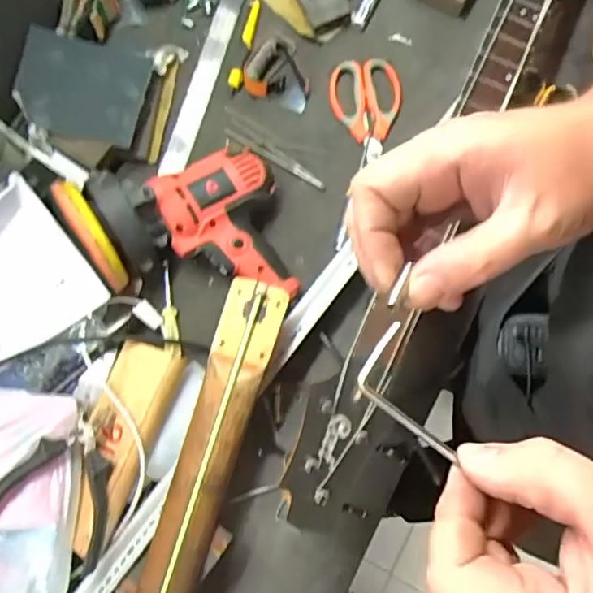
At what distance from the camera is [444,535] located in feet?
0.67

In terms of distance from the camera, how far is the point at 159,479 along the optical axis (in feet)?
1.77

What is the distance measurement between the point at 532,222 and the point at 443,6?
552 mm

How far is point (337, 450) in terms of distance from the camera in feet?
1.58

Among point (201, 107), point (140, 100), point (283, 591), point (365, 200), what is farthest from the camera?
point (201, 107)

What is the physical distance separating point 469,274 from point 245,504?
41.1 cm

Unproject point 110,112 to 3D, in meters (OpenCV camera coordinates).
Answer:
(-0.207, -0.205, 0.610)

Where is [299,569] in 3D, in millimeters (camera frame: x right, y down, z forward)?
(3, 276, 553)

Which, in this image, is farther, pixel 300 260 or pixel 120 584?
pixel 300 260

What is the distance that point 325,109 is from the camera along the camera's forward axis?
2.152ft

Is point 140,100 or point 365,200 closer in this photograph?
point 365,200

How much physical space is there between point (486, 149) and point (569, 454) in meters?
0.13

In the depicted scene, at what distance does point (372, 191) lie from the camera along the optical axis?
0.25 meters

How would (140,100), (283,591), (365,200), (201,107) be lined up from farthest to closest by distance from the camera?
(201,107) → (140,100) → (283,591) → (365,200)

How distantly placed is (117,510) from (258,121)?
17.73 inches

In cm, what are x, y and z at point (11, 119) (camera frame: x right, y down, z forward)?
(-37.5, -23.2, 72.1)

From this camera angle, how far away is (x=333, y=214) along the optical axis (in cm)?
62.2

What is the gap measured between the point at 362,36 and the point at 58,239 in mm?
430

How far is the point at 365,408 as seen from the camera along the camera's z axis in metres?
0.48

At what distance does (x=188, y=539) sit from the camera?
49.0cm

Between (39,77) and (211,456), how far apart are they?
1.458ft

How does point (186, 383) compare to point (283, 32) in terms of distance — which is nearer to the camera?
point (186, 383)

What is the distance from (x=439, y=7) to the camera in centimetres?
67.7
